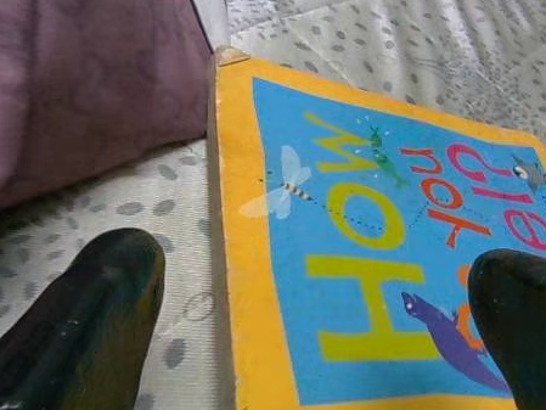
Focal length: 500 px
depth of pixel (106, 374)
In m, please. 0.071 m.
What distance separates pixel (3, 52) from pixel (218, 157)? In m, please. 0.079 m.
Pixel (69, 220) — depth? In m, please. 0.143 m.
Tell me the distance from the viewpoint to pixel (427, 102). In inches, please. 10.2 in.
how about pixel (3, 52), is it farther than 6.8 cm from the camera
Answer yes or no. Yes.
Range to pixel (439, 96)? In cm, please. 26.7 cm.
